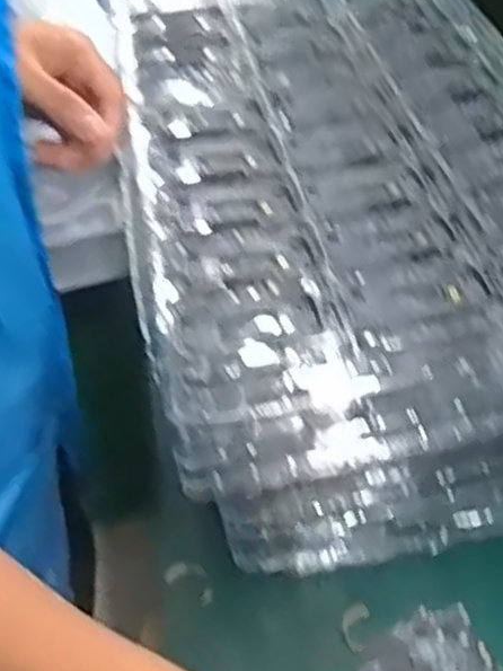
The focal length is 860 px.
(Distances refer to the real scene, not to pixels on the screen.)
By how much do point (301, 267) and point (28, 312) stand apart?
0.493ft

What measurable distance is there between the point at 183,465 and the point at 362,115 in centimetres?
31.3

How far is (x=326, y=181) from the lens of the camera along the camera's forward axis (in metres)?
0.56

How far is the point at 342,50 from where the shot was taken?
2.307ft

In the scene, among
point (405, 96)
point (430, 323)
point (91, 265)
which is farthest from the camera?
point (91, 265)

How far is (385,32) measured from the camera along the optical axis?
721 mm

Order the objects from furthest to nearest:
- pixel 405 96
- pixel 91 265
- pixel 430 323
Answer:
pixel 91 265 → pixel 405 96 → pixel 430 323

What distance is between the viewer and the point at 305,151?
0.59m

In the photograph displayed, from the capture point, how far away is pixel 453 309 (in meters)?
0.46

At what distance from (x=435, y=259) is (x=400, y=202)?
65 millimetres

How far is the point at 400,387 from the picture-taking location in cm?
43.3

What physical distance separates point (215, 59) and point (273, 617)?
17.57 inches

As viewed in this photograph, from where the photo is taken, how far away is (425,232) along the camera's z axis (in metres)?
0.51

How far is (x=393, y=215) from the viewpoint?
52.8 cm

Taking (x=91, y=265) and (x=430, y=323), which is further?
(x=91, y=265)

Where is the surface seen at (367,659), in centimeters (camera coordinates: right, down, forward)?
(6.6, 18.3, 47.2)

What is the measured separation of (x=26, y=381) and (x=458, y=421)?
0.783 ft

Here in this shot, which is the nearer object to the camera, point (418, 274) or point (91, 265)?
point (418, 274)

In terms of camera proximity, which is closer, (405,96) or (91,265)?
(405,96)

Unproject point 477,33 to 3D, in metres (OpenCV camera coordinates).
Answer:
(0.186, -0.245, 0.701)

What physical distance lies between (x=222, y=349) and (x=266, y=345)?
2.3 centimetres

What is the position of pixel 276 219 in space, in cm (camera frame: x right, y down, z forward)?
(1.7, -7.1, 53.9)

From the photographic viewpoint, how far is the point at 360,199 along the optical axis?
1.788 feet
